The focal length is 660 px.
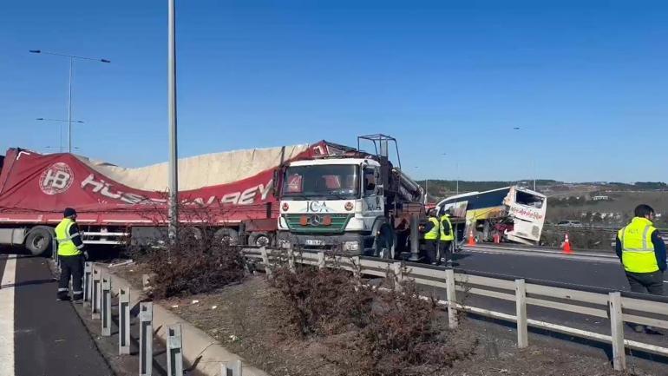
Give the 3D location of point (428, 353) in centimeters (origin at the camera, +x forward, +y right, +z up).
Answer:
(615, 88, -155)

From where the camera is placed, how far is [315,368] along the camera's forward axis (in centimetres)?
686

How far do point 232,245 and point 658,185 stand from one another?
68.5m

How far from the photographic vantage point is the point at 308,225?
1497cm

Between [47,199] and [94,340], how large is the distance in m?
14.3

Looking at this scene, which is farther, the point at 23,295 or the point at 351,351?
the point at 23,295

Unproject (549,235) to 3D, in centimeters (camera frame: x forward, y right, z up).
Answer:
(3700, 1216, -269)

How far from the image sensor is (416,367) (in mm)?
6020

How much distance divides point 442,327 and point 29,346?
5.69 meters

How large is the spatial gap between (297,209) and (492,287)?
7.74 m

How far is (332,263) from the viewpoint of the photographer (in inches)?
342

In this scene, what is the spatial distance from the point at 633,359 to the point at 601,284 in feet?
32.2

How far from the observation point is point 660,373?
5734mm

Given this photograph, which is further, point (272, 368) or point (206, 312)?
point (206, 312)

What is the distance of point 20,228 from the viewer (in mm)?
22266

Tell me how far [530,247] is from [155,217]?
66.4 ft

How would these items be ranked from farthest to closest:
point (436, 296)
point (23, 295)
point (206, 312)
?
point (23, 295) > point (206, 312) > point (436, 296)

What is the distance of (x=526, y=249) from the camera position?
3047cm

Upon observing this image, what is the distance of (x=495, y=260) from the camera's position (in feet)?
75.7

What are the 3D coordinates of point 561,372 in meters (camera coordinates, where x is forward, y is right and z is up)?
(5.91, 2.05, -1.66)

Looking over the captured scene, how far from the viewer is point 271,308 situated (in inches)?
359

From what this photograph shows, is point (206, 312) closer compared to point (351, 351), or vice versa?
point (351, 351)

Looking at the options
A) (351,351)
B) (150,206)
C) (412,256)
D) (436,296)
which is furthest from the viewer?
(150,206)
